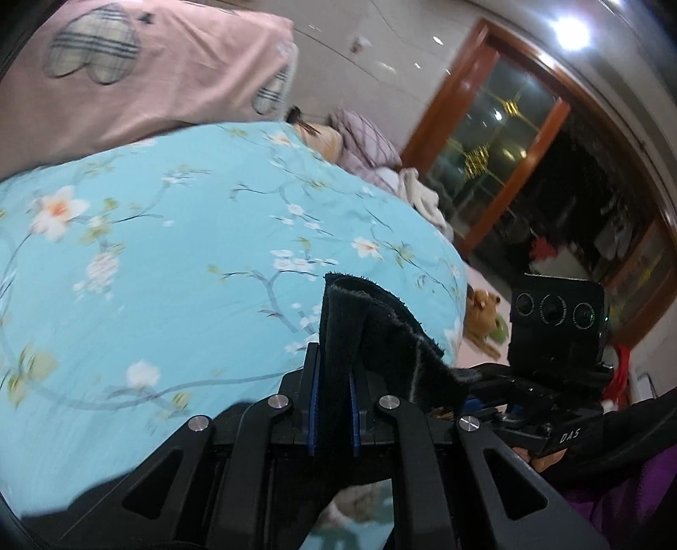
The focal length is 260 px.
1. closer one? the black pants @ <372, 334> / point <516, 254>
The nearer one is the black pants @ <372, 334>.
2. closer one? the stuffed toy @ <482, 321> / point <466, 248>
The nearer one is the stuffed toy @ <482, 321>.
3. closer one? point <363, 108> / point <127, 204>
The nearer one is point <127, 204>.
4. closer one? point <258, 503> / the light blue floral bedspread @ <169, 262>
The nearer one is point <258, 503>.
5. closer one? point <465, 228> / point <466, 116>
The nearer one is point <466, 116>.
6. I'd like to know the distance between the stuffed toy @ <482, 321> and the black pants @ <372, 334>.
Close to 1.15 meters.
